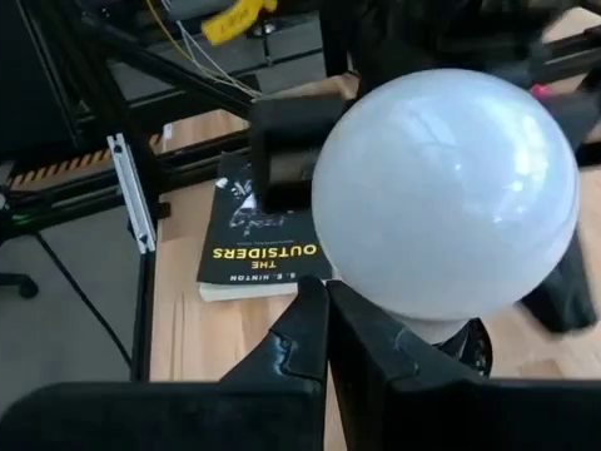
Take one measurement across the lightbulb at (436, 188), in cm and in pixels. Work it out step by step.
True span ~ 5.9 cm
Endpoints: (354, 106), (535, 287)
Span in the image = sqrt((535 - 354)**2 + (287 - 106)**2) = 256 px
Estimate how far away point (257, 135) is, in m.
0.14
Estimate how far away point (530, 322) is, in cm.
35.1
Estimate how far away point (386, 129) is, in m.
0.09
